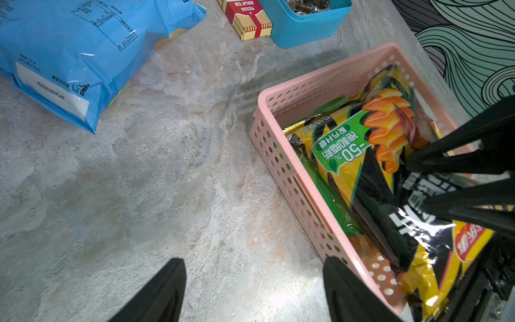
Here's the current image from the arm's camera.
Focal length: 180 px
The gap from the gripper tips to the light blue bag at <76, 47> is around 22.9 cm.
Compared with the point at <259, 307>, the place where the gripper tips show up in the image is higher.
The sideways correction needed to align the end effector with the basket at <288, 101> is 5.0 cm right.
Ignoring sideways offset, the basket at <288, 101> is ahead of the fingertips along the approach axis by 20.7 cm.
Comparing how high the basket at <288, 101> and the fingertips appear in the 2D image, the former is higher.
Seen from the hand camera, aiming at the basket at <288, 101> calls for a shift up.
